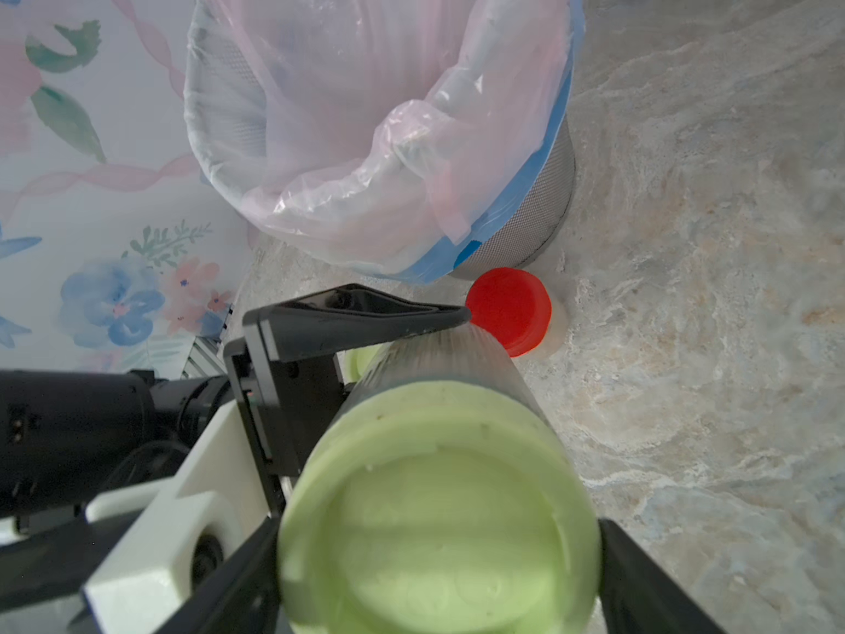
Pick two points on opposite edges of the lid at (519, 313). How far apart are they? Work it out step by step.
Physical size: about 7.1 cm
Edges: (479, 278), (544, 335)
Size in pixels = sqrt((544 - 479)^2 + (335 - 278)^2) = 86 px
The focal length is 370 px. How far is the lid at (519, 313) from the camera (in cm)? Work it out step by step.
Distance = focal length * physical size / size in pixels = 370 * 7.1 / 86 = 30.5 cm
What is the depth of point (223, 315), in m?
0.73
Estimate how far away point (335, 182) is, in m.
0.18
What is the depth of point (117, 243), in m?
0.56
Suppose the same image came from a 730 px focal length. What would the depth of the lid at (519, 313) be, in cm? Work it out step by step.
Distance = focal length * physical size / size in pixels = 730 * 7.1 / 86 = 60.3 cm
